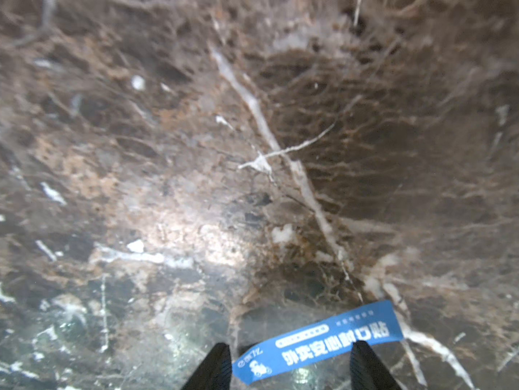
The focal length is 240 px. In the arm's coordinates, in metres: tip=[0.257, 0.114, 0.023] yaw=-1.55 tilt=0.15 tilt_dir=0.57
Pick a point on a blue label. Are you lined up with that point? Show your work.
Blue label: pixel (324, 340)
Where the gripper would land: (294, 326)
Gap right in the picture ≈ 0.013 m
Gap up in the picture ≈ -0.006 m
Picture right, in the arm's axes = (cos(yaw), sin(yaw)) = (cos(-1.55), sin(-1.55)) = (0.021, -1.000)
Picture up, in the arm's axes = (-sin(yaw), cos(yaw)) = (1.000, 0.021)
Move = gap right × picture right + gap up × picture up = 0.013 × (0.021, -1.000) + (-0.006) × (1.000, 0.021) = (-0.006, -0.013) m
Goal = tip + move = (0.257, 0.114) + (-0.006, -0.013) = (0.251, 0.101) m
Length of the move = √((-0.006)² + (-0.013)²) = 0.014 m
Lined up (within 0.02 m)? 0.014 < 0.02, so yes
